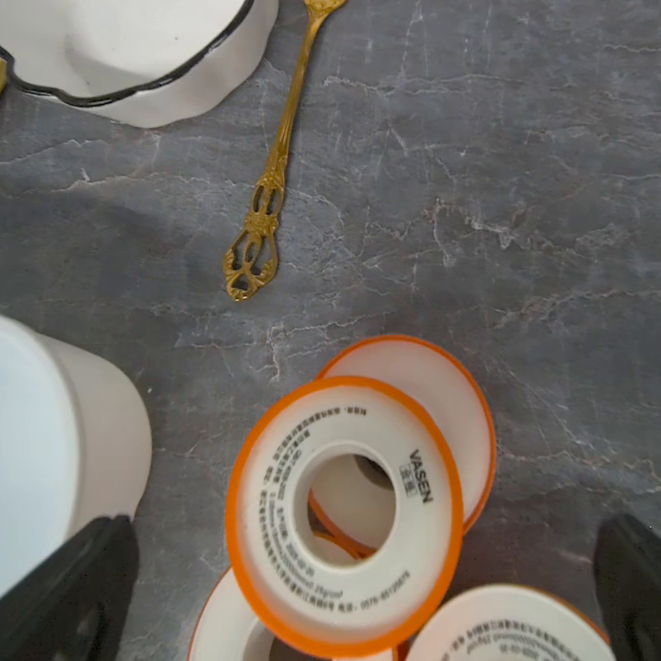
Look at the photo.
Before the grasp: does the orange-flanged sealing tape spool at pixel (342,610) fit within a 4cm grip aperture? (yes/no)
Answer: No.
